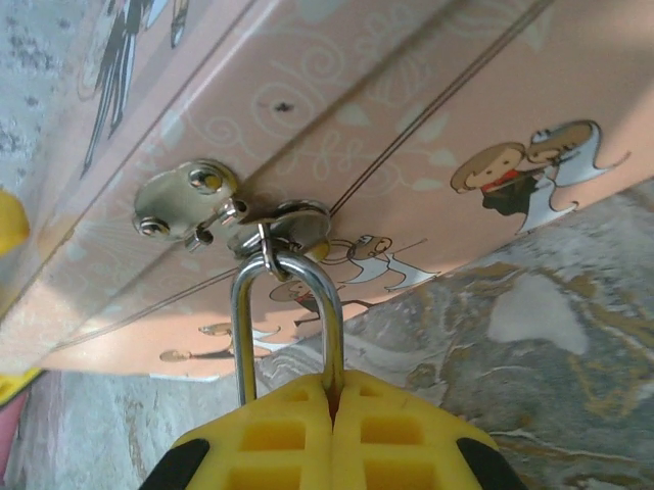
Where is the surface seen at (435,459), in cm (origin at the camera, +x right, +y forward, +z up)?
(1.6, 5.9, -3.2)

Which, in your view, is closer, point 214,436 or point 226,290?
point 214,436

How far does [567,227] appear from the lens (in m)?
0.10

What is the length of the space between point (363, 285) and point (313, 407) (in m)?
0.04

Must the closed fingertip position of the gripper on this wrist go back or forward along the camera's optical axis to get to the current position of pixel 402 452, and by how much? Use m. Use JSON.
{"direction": "back", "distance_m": 0.033}

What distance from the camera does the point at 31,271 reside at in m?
0.09

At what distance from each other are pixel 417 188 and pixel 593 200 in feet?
0.15

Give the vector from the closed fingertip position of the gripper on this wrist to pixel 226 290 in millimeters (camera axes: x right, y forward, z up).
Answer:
(-26, 5, 24)

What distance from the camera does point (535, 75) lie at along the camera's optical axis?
0.06m

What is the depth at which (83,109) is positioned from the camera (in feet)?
0.37

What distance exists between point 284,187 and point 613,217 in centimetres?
7.4

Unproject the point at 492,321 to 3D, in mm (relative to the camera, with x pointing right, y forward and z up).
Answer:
(41, 101, -19)

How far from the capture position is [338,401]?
7.9cm

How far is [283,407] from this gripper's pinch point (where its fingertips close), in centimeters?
2.1

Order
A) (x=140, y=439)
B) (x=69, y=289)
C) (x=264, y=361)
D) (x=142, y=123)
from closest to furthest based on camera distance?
(x=142, y=123) < (x=69, y=289) < (x=264, y=361) < (x=140, y=439)

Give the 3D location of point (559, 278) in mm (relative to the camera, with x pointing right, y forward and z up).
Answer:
(54, 93, -8)

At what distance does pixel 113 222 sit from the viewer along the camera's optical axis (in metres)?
0.07

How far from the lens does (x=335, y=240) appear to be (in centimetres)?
8.7

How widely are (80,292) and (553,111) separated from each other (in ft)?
0.34

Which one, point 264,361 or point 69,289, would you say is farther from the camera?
point 264,361

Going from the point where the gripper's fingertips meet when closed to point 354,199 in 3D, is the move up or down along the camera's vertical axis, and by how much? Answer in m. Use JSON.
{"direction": "up", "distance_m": 0.044}

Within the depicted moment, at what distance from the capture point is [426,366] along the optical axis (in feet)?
0.36

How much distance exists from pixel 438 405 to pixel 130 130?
0.311 feet

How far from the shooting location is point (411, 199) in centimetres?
7.8

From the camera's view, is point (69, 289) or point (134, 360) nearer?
point (69, 289)

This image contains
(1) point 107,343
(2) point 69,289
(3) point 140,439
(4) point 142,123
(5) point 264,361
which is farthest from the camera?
(3) point 140,439

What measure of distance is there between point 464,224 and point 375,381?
4.0 centimetres
